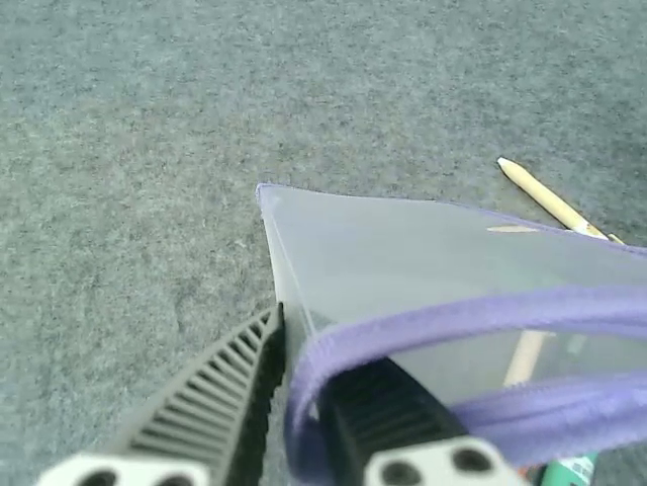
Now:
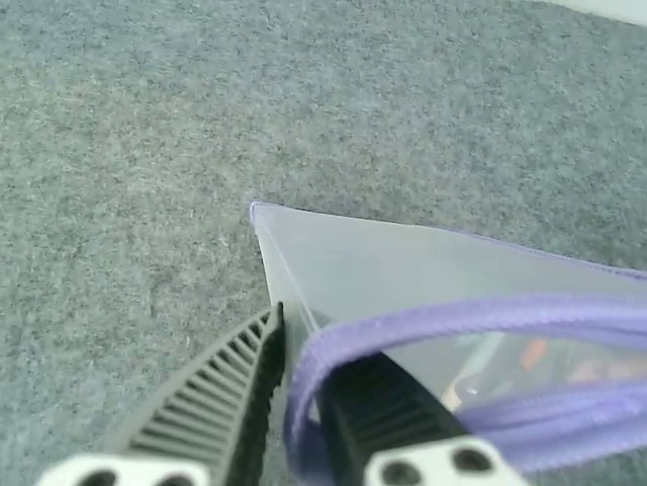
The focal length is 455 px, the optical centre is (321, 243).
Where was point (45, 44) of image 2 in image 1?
[40, 97]
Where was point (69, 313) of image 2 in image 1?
[96, 343]
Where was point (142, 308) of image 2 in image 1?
[168, 325]
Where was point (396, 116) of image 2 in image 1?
[394, 92]
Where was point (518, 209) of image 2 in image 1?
[544, 154]
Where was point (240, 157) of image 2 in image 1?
[243, 161]
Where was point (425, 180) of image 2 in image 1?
[438, 145]
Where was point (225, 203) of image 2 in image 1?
[236, 206]
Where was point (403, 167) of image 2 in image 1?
[413, 137]
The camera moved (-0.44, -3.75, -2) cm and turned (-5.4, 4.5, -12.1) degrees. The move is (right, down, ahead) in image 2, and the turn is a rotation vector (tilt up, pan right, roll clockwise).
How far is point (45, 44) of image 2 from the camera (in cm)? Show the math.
In image 1: (40, 97)
Lens distortion: small
Without the rotation = (40, 97) rotated by (5.4, -4.5, 12.1) degrees = (21, -27)
Shift in y = -27 - 44 = -71 px
Pixels from centre = -27 - 243 = -270 px
Depth = (focal length · move down - pixels from centre · move ahead) / shift = (455 · (-3.75) - (-270) · (-2)) / (-71) = (-1706.25 - 540) / (-71) = -2246.25 / (-71) = 31.6 cm
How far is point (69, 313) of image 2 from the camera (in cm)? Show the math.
In image 1: (96, 343)
Lens distortion: small
Without the rotation = (96, 343) rotated by (5.4, -4.5, 12.1) degrees = (41, 248)
Shift in y = 248 - 313 = -65 px
Pixels from centre = 248 - 243 = 5 px
Depth = (focal length · move down - pixels from centre · move ahead) / shift = (455 · (-3.75) - 5 · (-2)) / (-65) = (-1706.25 - (-10)) / (-65) = -1696.25 / (-65) = 26.1 cm
